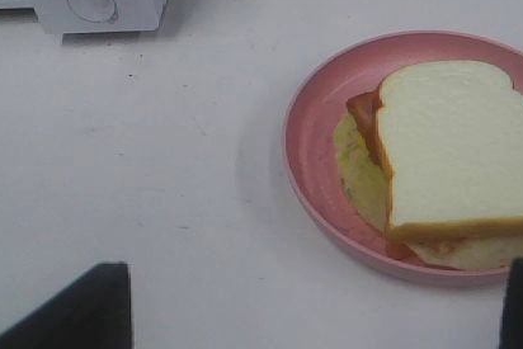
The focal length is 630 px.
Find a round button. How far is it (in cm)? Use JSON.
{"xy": [90, 1], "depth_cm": 49.5}
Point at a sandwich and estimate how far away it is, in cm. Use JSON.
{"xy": [448, 165], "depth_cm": 38.2}
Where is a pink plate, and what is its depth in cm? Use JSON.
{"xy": [352, 71], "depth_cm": 48.2}
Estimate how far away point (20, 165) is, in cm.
45.4
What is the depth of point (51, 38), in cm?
54.2
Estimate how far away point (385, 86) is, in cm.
42.6
